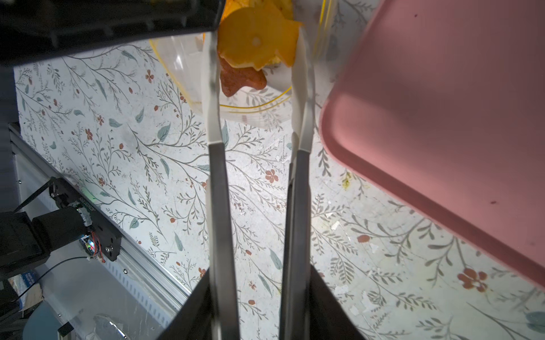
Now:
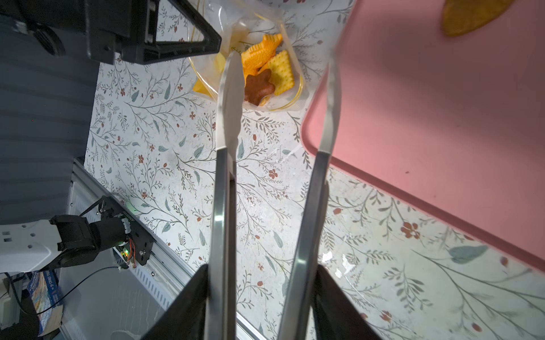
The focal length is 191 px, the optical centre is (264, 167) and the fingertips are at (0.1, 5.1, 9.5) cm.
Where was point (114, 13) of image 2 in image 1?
out of view
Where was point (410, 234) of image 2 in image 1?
[472, 284]
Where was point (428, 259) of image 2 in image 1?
[491, 318]
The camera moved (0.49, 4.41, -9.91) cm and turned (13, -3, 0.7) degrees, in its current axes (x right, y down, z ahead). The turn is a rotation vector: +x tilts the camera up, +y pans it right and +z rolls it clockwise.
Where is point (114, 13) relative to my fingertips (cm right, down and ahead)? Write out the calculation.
In image 1: out of view, so can't triangulate
Depth by eye ≈ 12.3 cm
Right of the camera ≈ -9.7 cm
Down from the camera ≈ -9.3 cm
From the fingertips = (right, down, depth) - fingertips = (-9.7, -9.3, 12.3) - (0.1, 5.1, 9.5) = (-9.8, -14.4, 2.8) cm
Between the fingers? no
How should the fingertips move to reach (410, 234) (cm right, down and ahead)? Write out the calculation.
In image 1: (472, 284)
Lens distortion: small
Corrected for the turn = (472, 284) rotated by (-13, 3, -0.7) degrees = (544, 363)
Disparity in x = 544 - 410 = 134 px
Pixels from centre = 544 - 264 = 280 px
Depth = (focal length * move right - pixels from centre * move ahead) / disparity = (191 * 0.49 - 280 * (-9.91)) / 134 = (93.59 - (-2774.8)) / 134 = 2868.39 / 134 = 21.4 cm
Right of the camera ≈ 16.5 cm
Down from the camera ≈ 7.0 cm
From the fingertips = (right, down, depth) - fingertips = (16.5, 7.0, 21.4) - (0.1, 5.1, 9.5) = (16.4, 1.9, 11.9) cm
Between the fingers? no
